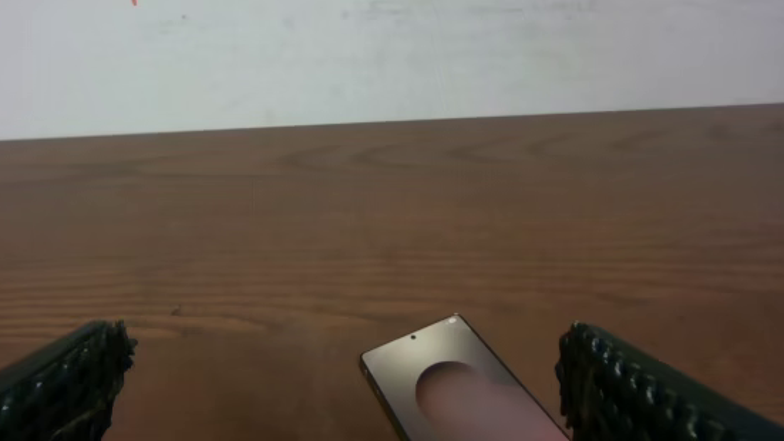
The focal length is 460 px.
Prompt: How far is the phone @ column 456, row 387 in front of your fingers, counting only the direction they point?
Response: 11.6 cm

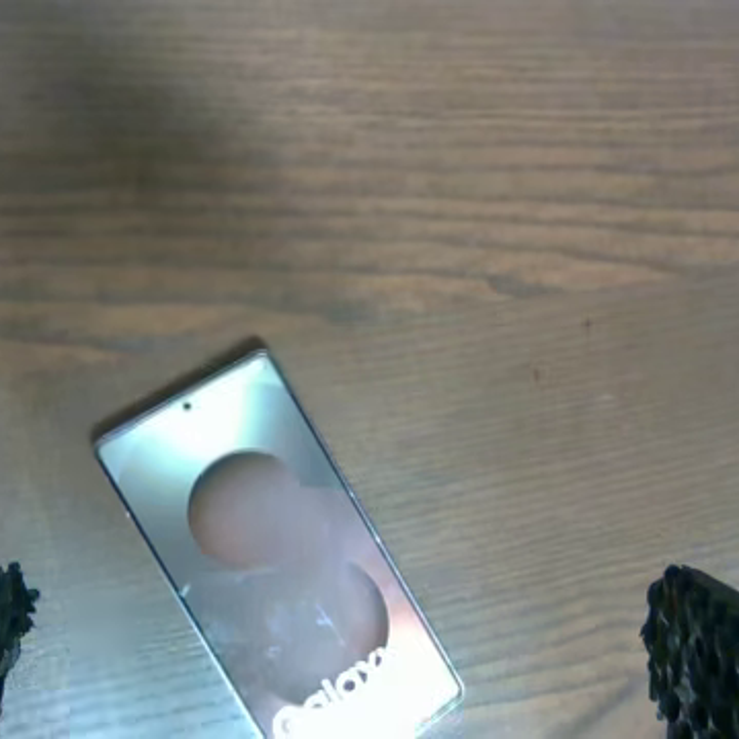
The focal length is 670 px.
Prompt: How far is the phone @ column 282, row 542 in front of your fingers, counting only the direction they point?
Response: 13.3 cm

